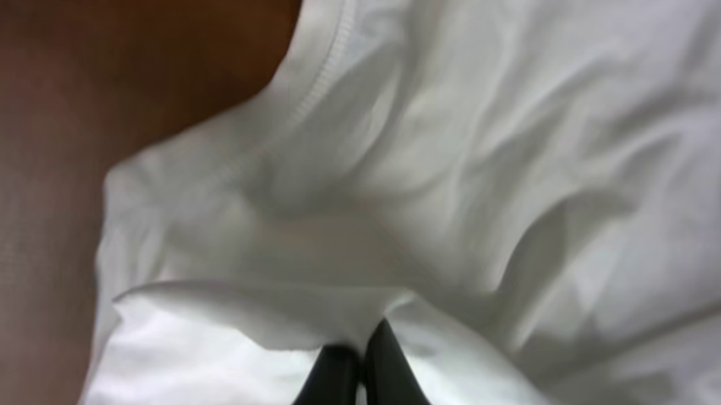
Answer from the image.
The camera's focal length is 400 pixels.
camera distance: the point at (54, 53) less than the point at (683, 195)? Answer: Yes.
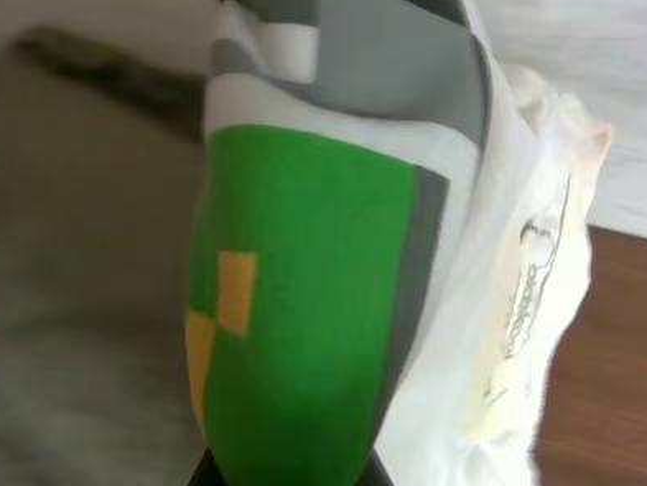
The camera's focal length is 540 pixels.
camera distance: the point at (178, 139) less than the point at (61, 411)? Answer: No.
